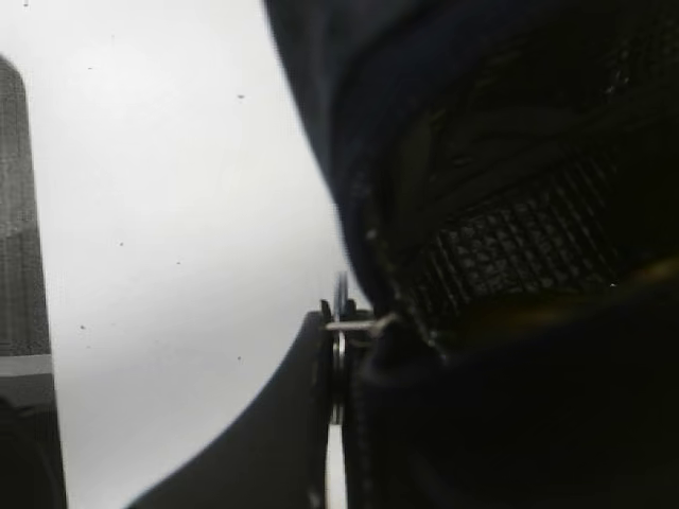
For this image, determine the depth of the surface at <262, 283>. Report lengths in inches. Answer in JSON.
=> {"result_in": 7.2}
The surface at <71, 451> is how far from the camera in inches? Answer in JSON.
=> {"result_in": 6.6}
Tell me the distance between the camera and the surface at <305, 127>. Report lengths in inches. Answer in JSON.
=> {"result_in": 8.1}
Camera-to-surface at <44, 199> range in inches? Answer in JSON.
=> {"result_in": 8.4}
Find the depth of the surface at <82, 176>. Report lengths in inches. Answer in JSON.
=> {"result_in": 8.4}
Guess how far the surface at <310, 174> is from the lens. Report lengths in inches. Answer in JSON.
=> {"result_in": 7.8}
